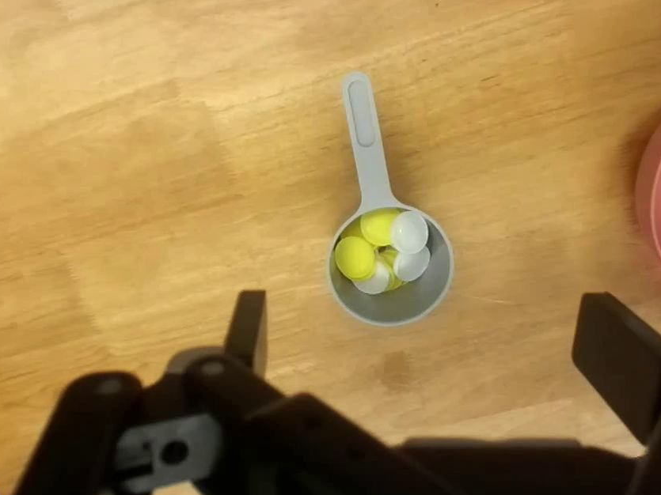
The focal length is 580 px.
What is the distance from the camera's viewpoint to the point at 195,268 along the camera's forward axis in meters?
0.457

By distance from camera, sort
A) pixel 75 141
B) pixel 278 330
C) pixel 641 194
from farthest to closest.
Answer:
pixel 278 330 → pixel 75 141 → pixel 641 194

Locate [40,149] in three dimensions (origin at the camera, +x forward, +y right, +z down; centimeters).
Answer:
(42.8, -21.7, -7.4)

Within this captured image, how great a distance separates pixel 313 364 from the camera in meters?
0.481

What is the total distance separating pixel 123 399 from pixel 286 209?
1.129 feet

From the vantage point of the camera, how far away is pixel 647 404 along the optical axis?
0.131m

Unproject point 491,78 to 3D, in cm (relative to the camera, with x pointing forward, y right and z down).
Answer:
(41.3, 11.3, -11.9)

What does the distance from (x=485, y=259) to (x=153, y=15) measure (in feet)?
0.991

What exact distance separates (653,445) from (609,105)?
0.386 meters

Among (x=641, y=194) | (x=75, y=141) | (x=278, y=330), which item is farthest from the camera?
(x=278, y=330)

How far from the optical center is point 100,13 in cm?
40.0

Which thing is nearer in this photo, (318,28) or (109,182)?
(318,28)

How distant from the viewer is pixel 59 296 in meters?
0.464

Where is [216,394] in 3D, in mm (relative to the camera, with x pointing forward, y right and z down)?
(106, -21, 27)

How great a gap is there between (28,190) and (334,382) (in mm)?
286

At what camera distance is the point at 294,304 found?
465mm

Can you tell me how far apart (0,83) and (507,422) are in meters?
0.480

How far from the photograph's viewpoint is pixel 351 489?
7.8cm

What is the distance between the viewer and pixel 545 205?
44.1 cm

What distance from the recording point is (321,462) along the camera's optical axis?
3.27 inches

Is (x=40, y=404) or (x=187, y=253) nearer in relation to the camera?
(x=187, y=253)

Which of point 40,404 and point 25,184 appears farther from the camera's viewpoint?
point 40,404

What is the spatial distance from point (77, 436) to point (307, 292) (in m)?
0.370
